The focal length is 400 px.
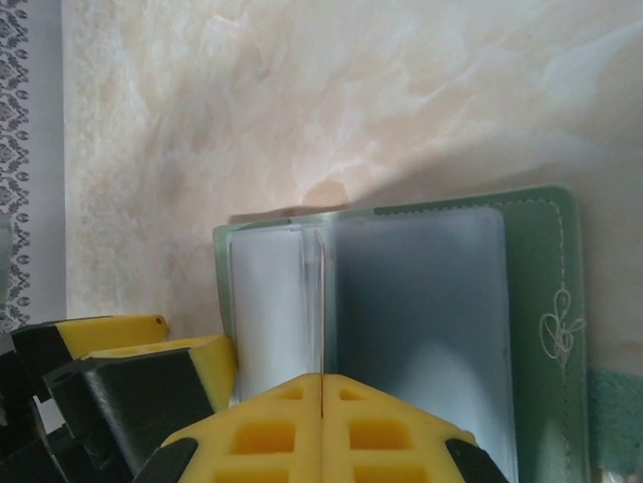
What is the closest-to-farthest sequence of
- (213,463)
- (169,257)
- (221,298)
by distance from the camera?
(213,463)
(221,298)
(169,257)

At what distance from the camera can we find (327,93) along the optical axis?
0.15 metres

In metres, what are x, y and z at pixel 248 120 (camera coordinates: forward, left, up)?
(0.194, 0.036, 0.062)

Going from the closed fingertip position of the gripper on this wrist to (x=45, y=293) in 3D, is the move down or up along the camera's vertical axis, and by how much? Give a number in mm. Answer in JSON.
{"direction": "down", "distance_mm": 34}

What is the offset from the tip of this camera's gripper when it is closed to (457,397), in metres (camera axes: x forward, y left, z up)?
(0.009, -0.035, -0.004)

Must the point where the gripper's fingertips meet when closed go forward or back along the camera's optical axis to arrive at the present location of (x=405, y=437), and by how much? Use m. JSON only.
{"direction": "back", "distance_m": 0.025}

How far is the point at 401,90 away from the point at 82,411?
0.15 m

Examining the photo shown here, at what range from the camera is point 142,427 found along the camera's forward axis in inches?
5.57

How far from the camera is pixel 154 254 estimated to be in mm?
288

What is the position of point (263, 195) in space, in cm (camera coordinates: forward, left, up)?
(18.4, 2.7, 2.3)

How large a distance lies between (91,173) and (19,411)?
31.8 cm

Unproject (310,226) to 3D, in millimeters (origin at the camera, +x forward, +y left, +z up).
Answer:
(147, 4, 7)

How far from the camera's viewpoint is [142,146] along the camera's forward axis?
30.7 centimetres

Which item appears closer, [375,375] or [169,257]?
[375,375]

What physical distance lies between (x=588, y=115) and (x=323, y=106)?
0.301ft

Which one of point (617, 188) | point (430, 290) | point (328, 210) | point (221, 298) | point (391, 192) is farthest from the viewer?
point (221, 298)

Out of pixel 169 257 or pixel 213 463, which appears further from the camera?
pixel 169 257

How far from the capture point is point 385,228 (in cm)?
12.0

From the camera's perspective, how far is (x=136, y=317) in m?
0.26

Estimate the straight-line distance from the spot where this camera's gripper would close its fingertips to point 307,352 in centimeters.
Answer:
5.4

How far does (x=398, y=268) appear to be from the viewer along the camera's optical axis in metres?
0.12

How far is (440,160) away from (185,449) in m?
0.10

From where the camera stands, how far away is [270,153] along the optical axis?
18.0 cm

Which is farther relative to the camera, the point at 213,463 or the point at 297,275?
the point at 297,275

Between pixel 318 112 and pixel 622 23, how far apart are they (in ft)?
0.32

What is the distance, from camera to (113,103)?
1.202ft
